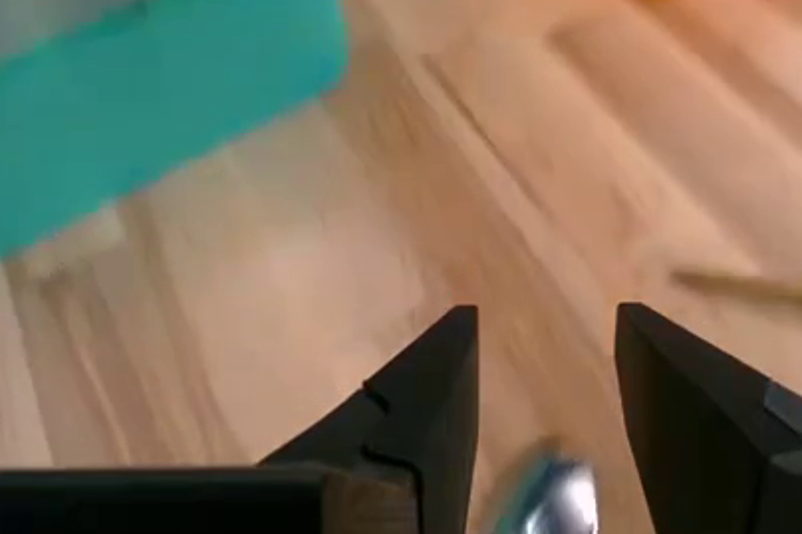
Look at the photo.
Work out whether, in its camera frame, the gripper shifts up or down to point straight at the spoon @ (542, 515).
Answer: Pointing the TCP at the spoon @ (542, 515) means moving it in the image down.
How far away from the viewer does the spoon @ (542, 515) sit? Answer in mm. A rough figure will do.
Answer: Measured from the camera, the spoon @ (542, 515) is 181 millimeters away.
